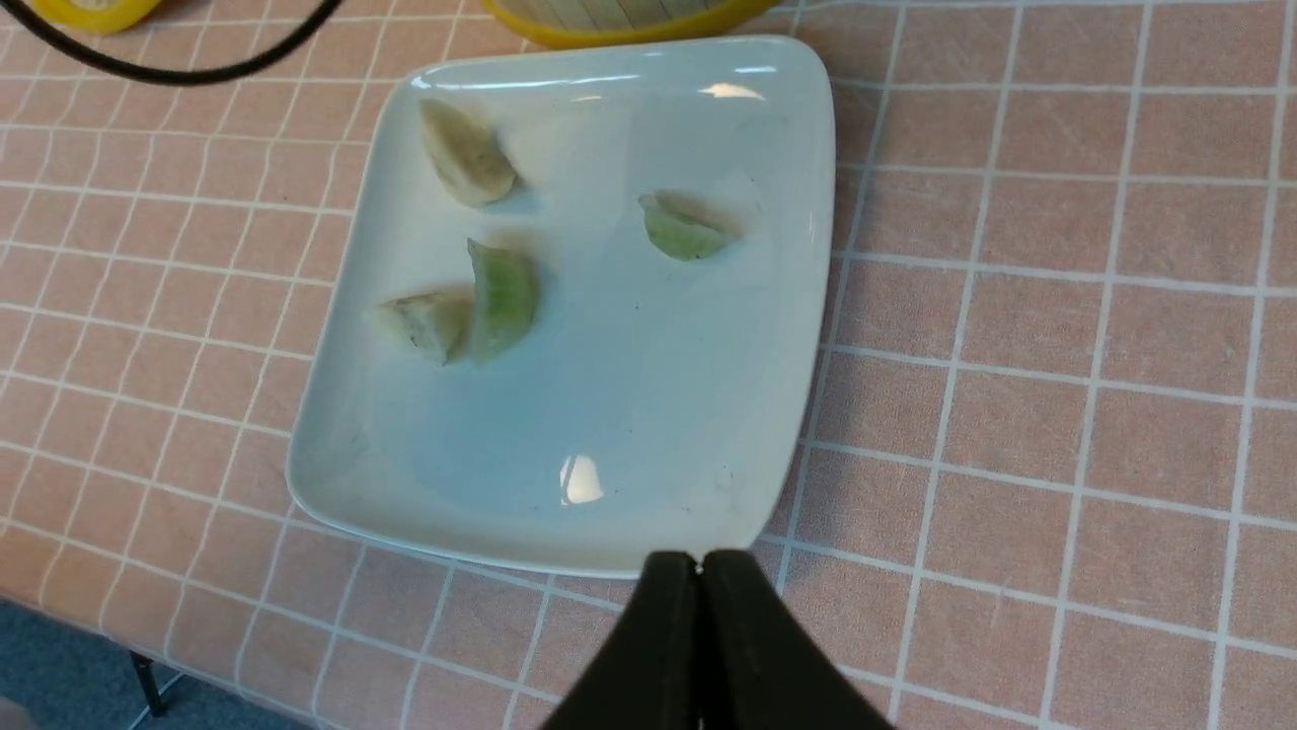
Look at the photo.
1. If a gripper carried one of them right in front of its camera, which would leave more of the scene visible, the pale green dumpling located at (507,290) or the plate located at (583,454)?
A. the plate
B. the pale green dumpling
B
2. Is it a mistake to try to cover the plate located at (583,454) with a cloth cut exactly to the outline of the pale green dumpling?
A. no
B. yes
B
